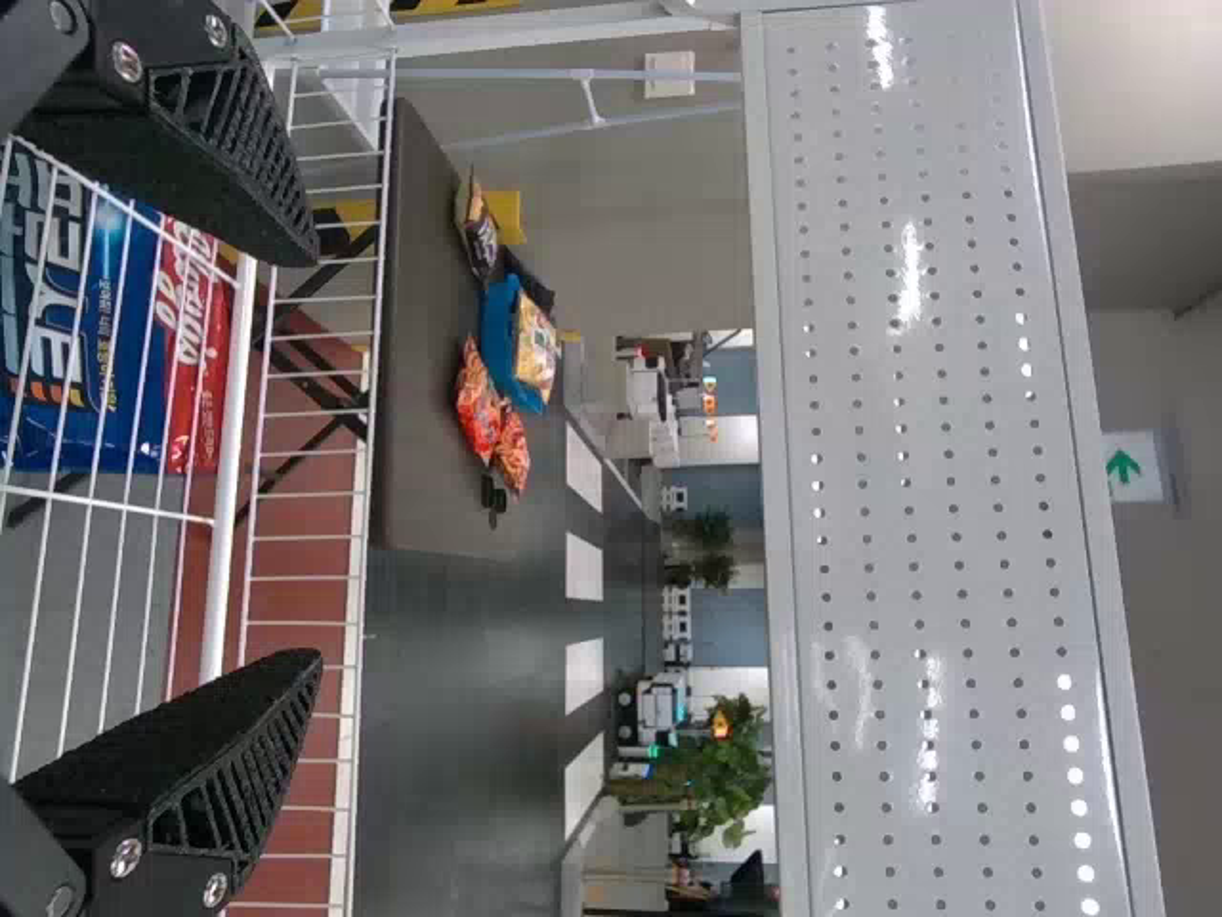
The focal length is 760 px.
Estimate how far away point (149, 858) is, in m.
0.100
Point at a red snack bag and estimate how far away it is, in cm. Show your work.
Location: (478, 402)
Edge pixels: (479, 352), (479, 455)
Apparent span = 455 - 352 = 103 px
Physical span ~ 20.8 cm
Distance = focal length * physical span / apparent span = 760 * 20.8 / 103 = 153.5 cm
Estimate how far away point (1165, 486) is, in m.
2.008
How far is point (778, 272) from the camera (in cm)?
45.7
